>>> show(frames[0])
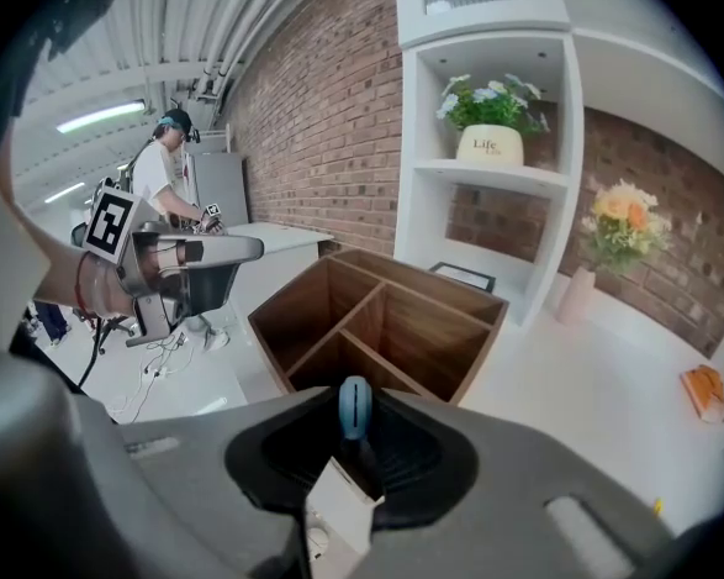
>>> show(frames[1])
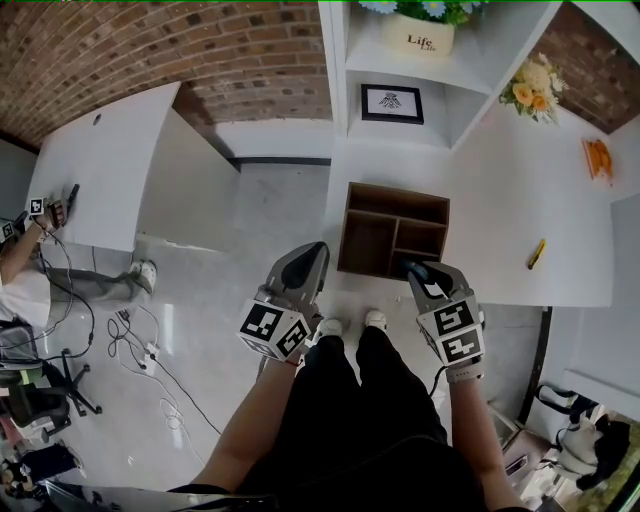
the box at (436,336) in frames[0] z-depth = 14 centimeters
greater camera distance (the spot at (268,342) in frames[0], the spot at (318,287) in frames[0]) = the spot at (318,287) in frames[0]
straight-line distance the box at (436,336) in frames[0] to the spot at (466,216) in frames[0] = 54 centimeters
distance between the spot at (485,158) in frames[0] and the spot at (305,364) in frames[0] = 39 centimeters
